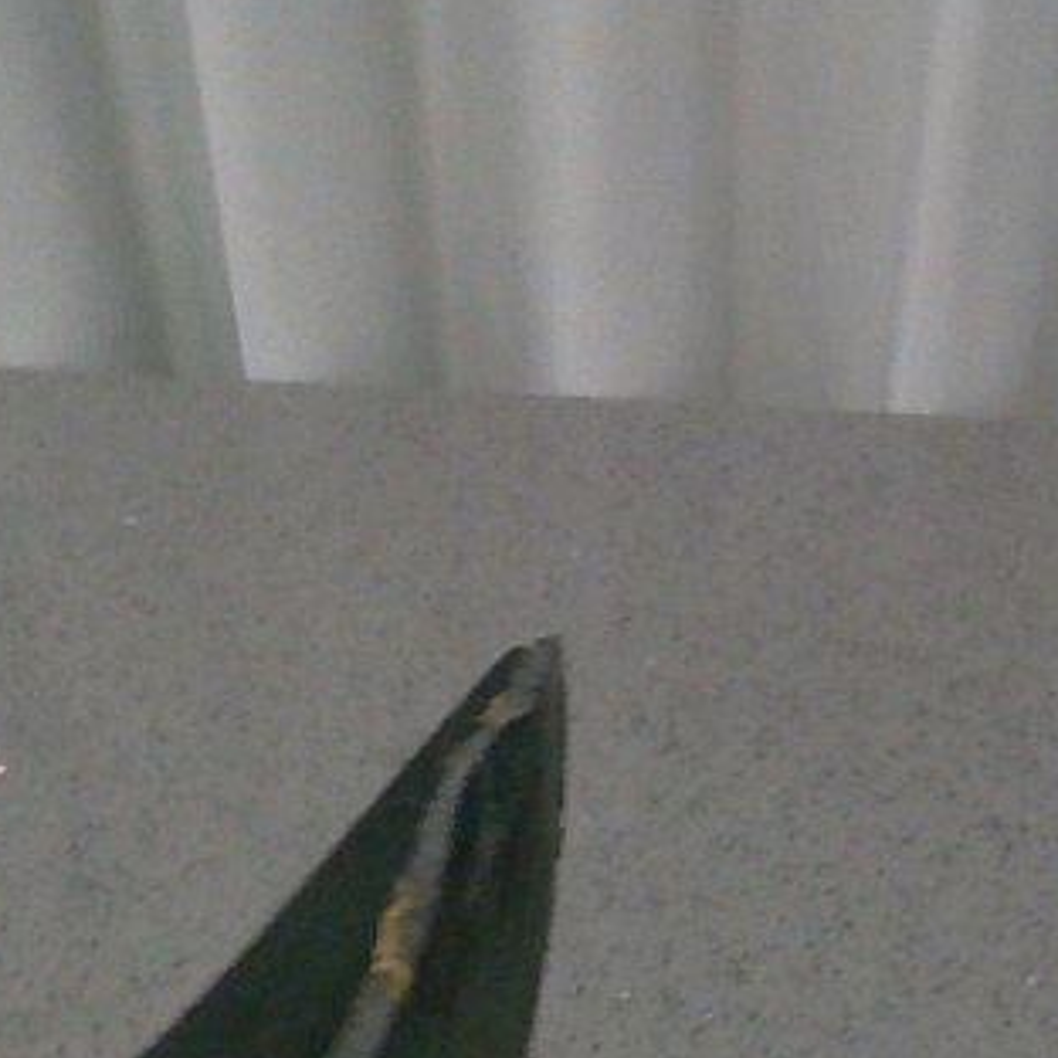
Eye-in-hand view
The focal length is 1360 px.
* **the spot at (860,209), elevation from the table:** 9.3 centimeters
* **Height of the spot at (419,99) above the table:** 13.3 centimeters
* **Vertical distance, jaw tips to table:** 24.3 centimeters
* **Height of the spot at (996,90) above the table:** 15.0 centimeters
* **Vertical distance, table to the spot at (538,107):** 13.7 centimeters
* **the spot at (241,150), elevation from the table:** 11.7 centimeters
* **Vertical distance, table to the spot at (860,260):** 6.8 centimeters
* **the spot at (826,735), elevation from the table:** 0.0 centimeters
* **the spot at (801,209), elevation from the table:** 9.0 centimeters
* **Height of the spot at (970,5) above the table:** 18.6 centimeters
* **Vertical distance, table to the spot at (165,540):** 0.0 centimeters
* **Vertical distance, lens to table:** 30.9 centimeters
